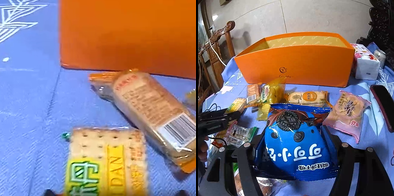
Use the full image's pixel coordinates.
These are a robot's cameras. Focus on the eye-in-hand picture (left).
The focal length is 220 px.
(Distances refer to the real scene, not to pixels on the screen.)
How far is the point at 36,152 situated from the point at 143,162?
7.5 cm

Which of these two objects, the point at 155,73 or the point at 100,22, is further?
the point at 155,73

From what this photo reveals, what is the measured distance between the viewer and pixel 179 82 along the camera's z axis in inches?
8.29

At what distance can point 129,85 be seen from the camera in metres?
0.166

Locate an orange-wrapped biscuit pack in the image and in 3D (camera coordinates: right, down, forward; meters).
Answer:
(160, 115), at (0.043, 0.011, 0.146)

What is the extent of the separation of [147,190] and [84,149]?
45 mm

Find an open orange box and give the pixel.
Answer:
[172, 23]

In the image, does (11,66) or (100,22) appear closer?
(100,22)

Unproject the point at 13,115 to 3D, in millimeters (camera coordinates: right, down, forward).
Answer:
(-68, 12, 167)

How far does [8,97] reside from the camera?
0.590 feet

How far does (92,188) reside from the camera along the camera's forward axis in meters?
0.108

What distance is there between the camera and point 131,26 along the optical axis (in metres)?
0.171

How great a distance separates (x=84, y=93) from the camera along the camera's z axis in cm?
18.8

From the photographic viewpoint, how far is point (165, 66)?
0.670 ft

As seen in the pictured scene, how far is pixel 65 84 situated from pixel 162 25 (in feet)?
0.320

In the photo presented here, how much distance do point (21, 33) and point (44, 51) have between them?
55 millimetres

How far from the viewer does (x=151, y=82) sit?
17.1cm

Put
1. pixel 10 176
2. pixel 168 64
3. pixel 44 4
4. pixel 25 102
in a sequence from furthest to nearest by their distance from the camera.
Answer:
pixel 44 4
pixel 168 64
pixel 25 102
pixel 10 176

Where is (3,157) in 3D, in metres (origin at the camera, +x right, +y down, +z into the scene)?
(-0.068, 0.039, 0.141)
